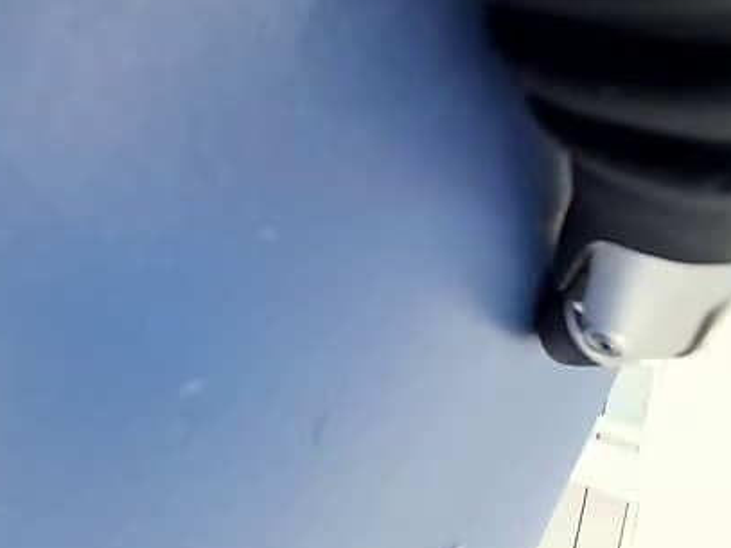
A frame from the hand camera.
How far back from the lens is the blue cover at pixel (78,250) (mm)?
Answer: Approximately 47 mm.
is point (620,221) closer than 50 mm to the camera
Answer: No.
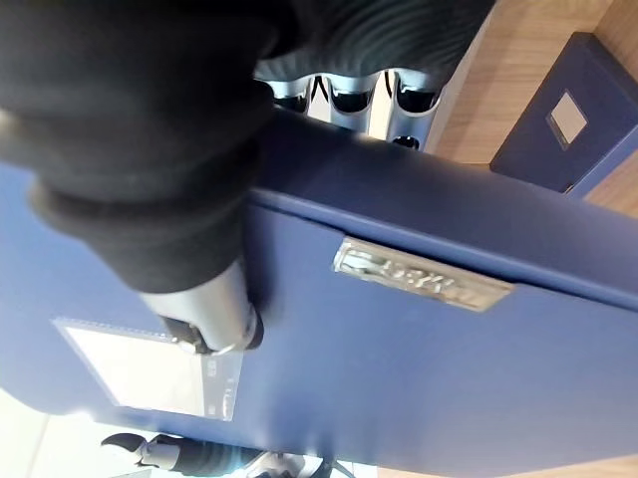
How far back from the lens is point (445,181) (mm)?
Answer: Approximately 98 mm.
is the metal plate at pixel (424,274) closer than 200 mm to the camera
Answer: Yes.
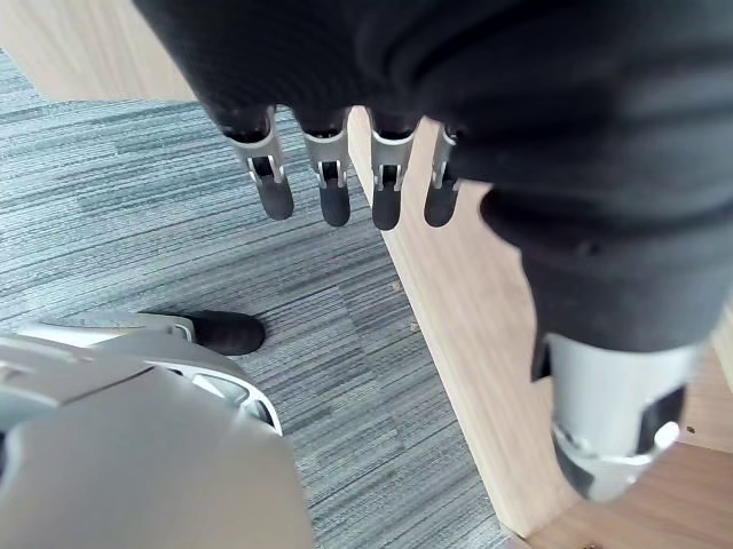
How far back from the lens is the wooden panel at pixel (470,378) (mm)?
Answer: Approximately 599 mm.
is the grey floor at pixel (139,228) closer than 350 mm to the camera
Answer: No.
